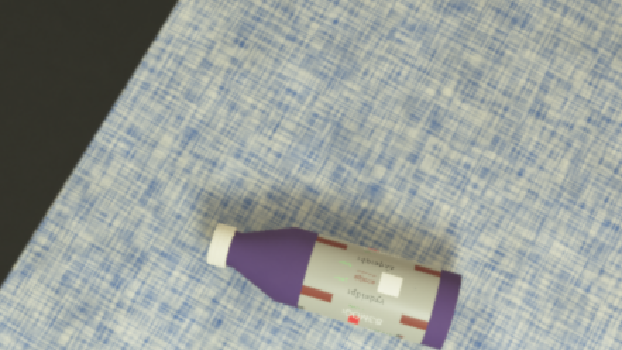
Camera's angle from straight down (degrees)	14°
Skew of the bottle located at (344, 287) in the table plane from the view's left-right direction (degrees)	16°
